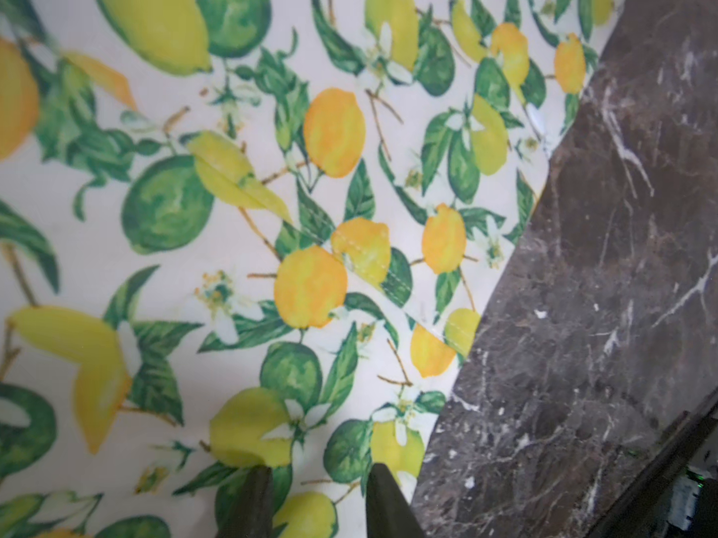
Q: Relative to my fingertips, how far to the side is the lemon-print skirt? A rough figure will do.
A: Lining my fingers up with the lemon-print skirt takes a sideways move of 3 cm to the left.
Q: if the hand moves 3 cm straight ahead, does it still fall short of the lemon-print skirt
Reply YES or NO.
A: NO
